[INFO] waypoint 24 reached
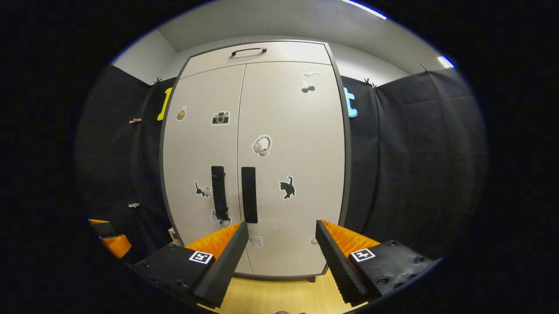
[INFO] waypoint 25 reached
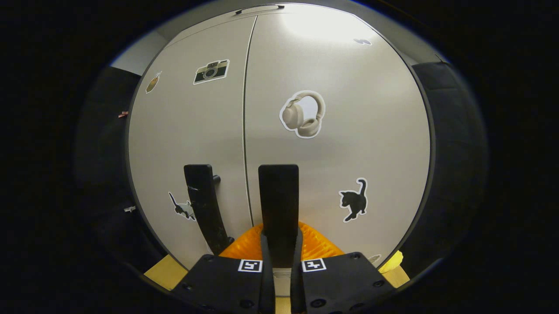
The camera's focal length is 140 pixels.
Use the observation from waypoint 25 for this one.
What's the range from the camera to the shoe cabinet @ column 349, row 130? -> 12.3 cm
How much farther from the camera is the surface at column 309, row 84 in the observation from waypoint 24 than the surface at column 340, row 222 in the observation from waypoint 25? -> 15.9 cm
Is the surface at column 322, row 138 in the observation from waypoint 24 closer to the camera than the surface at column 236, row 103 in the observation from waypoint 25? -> nope
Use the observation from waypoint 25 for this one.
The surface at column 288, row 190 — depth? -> 9.9 cm
